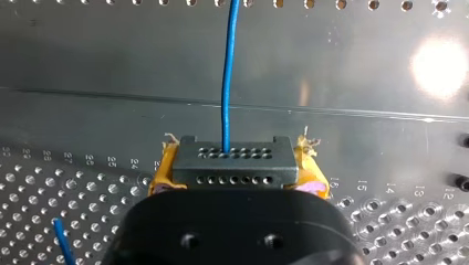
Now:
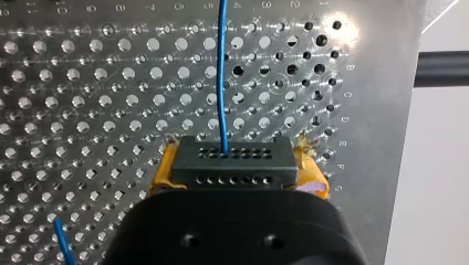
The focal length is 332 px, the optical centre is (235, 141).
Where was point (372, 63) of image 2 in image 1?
out of view
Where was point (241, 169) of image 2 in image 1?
moved
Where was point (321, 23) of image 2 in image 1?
out of view
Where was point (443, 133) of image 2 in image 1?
out of view
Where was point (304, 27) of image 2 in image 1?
out of view
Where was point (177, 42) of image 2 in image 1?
out of view
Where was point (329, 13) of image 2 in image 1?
out of view
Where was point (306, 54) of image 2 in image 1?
out of view
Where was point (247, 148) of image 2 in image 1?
on the gripper
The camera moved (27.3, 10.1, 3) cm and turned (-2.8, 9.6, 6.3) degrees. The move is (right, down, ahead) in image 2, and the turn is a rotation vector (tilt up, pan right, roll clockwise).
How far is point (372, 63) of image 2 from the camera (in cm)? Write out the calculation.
In image 1: out of view, so can't triangulate
Depth ≈ 26.5 cm
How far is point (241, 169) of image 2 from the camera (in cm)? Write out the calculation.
In image 1: it moved, so can't triangulate
Depth ≈ 10.9 cm
